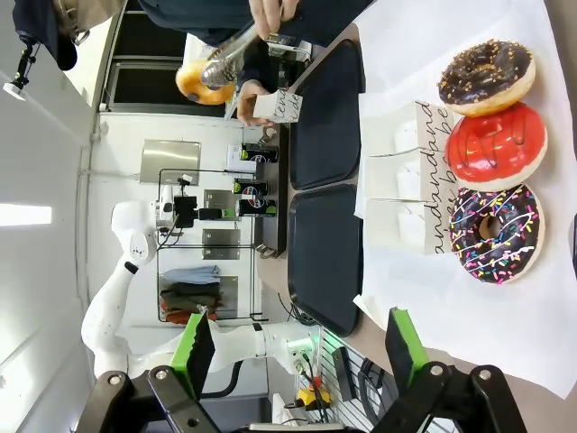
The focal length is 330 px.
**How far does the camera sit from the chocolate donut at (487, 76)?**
about 20.6 centimetres

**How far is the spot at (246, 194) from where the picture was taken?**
about 100.0 centimetres

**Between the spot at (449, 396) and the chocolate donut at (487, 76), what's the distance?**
about 23.7 centimetres

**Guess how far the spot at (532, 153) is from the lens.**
about 18.2 centimetres

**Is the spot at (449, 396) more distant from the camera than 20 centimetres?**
nope

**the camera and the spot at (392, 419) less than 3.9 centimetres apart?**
nope

